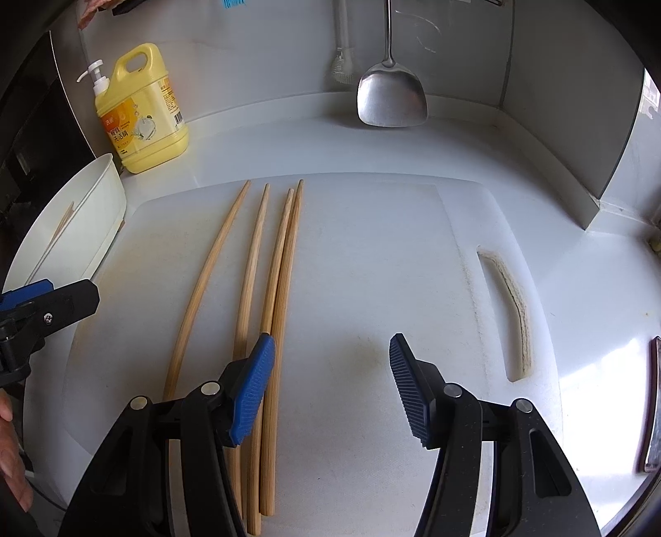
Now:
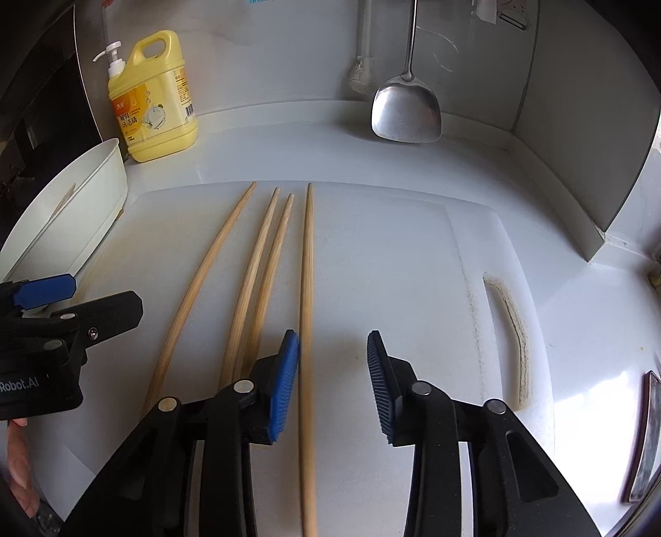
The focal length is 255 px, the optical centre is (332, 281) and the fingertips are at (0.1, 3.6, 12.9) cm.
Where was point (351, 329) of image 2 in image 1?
[352, 321]
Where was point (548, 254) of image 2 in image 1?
[543, 225]
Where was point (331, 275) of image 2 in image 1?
[329, 265]
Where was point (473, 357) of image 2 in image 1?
[472, 330]
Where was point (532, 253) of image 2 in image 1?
[527, 225]
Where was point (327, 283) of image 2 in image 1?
[326, 274]
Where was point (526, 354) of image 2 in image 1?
[526, 323]
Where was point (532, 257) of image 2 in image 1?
[527, 229]
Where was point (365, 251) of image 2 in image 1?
[359, 238]
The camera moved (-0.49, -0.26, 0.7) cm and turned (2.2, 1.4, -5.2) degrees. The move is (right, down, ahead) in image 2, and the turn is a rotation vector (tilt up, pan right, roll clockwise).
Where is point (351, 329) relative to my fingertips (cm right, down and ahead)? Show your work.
In image 1: (352, 321)
Lens distortion: small
With the camera's turn undone = (352, 321) rotated by (-2.2, -1.4, 5.2) degrees = (342, 332)
Parallax in x = 342 − 351 = -9 px, too small to triangulate
Depth by eye ≈ 13.6 cm
Right of the camera = (x − centre x) × depth / focal length = (351 − 332) × 13.6 / 255 = 1.0 cm
Down from the camera = (y − centre y) × depth / focal length = (329 − 281) × 13.6 / 255 = 2.6 cm
Offset = (right, down, depth) − fingertips = (1.0, 2.6, 13.6) − (0.1, 3.6, 12.9) = (0.9, -1.0, 0.7) cm
Is that point where the fingertips would close? maybe
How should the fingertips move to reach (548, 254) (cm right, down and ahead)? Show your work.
In image 1: (543, 225)
Lens distortion: too large to triangulate
Depth by eye ≈ 18.9 cm
Right of the camera ≈ 22.1 cm
Down from the camera ≈ -2.8 cm
Offset = (right, down, depth) − fingertips = (22.1, -2.8, 18.9) − (0.1, 3.6, 12.9) = (22.0, -6.4, 6.0) cm
Is that point where the fingertips would close? no
